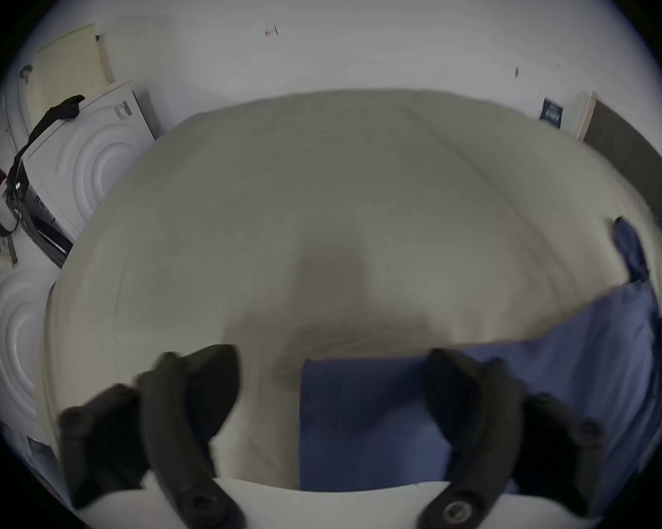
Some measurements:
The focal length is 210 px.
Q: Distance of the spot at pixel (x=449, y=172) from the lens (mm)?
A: 198 millimetres
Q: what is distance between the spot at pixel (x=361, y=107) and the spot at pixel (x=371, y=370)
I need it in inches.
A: 18.1 inches
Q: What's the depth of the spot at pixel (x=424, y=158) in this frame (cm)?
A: 21.7 centimetres
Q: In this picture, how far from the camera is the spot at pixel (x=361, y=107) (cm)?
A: 35.5 centimetres
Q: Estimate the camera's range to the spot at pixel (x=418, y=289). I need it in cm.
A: 12.9 centimetres
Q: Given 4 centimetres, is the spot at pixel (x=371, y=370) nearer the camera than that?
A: no
